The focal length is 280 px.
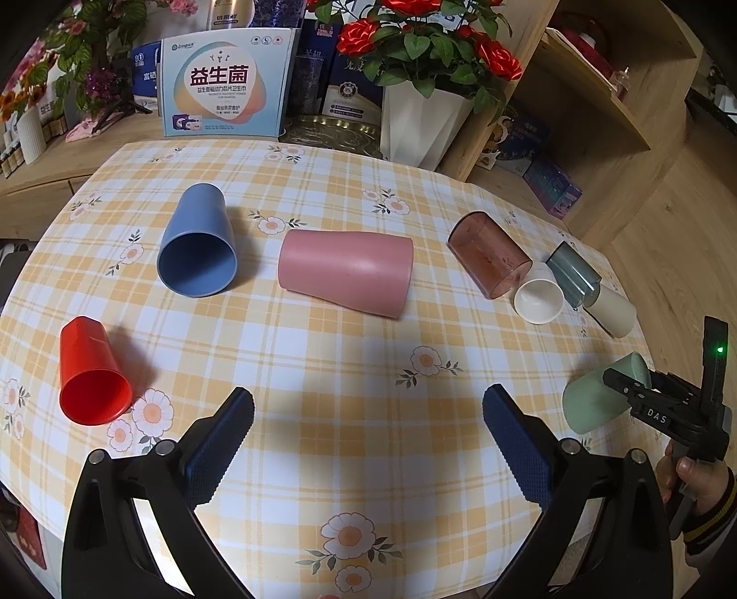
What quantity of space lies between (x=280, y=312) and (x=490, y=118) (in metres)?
0.426

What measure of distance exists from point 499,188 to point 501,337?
0.484 metres

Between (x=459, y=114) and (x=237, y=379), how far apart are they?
19.18 inches

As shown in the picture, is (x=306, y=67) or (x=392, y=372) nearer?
(x=392, y=372)

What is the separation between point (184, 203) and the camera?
8.07 inches

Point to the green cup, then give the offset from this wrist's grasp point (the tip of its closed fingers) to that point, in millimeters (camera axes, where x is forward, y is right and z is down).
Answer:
(594, 399), offset (86, 243, 64)

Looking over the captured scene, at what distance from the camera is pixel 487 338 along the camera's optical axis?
284 mm

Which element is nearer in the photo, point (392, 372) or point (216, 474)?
point (216, 474)

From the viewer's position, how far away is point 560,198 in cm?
58.8

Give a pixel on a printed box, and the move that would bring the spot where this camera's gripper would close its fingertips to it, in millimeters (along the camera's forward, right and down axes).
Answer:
[226,83], offset (221, -257, -444)

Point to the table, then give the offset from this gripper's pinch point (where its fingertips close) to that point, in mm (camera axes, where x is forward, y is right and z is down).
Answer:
[350,350], offset (105, -13, 2)

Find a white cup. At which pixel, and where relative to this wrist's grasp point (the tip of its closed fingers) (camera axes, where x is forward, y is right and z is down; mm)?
(539,297), offset (176, 216, -45)

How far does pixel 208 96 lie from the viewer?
1.198 feet

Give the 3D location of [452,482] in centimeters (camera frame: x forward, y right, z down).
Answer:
(19.0, 7.0, 14.3)

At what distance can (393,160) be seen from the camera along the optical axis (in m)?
0.489

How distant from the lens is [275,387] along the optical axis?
201mm

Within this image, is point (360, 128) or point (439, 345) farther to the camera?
point (360, 128)

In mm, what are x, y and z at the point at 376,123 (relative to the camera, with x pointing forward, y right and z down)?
(609, 24, -460)

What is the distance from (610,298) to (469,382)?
1.092ft

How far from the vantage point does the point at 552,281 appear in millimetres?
279

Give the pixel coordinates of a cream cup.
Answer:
(613, 311)

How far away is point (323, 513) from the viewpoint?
0.157 metres
